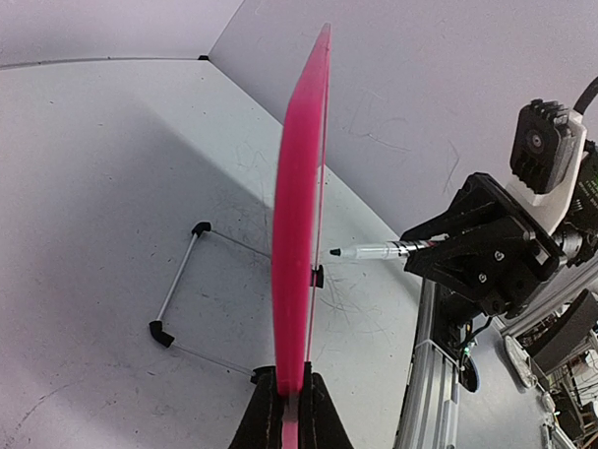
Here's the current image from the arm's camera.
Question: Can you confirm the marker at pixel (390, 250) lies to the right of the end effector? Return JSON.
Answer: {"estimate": true}

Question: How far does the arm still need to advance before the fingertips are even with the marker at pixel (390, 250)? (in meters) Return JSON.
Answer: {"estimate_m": 0.093}

